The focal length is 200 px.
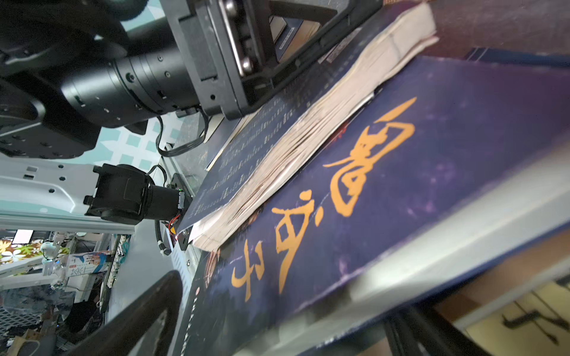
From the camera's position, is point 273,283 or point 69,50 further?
point 69,50

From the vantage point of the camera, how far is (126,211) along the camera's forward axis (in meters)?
0.339

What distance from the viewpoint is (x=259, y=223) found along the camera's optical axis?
0.378ft

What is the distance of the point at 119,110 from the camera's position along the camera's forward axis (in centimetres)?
14.6

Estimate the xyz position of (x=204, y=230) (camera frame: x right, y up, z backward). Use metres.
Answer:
(-0.051, -0.036, -0.133)

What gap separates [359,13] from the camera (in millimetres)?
91

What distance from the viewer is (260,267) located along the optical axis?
0.093 m

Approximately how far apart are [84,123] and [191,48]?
12.6cm

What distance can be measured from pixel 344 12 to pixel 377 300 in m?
0.110

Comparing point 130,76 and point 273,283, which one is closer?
point 273,283

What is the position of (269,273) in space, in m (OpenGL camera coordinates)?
(-0.005, -0.041, -0.087)

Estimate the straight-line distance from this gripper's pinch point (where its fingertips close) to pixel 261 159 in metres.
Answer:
0.063

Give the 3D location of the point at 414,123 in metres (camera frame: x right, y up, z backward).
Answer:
(0.047, 0.016, -0.070)

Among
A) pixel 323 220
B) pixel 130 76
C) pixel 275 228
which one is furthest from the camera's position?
pixel 130 76

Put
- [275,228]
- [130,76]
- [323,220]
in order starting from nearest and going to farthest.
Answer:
[323,220] < [275,228] < [130,76]

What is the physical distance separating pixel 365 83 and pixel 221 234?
0.381 ft

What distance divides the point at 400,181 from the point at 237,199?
0.087 m

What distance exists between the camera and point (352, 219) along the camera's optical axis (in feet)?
0.233

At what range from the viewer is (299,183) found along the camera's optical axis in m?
0.105

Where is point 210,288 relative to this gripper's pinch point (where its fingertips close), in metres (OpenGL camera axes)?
(-0.043, -0.015, -0.027)

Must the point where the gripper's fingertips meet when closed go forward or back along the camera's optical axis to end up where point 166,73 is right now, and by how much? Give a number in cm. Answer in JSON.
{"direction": "forward", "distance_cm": 3.4}

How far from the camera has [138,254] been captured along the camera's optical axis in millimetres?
572

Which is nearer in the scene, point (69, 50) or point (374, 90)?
point (374, 90)

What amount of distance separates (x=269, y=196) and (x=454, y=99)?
0.089 metres

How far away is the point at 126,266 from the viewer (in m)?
0.629

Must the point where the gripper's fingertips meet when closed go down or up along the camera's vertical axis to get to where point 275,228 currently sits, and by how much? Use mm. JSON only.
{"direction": "up", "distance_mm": 25}

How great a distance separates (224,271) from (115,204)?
1.036ft
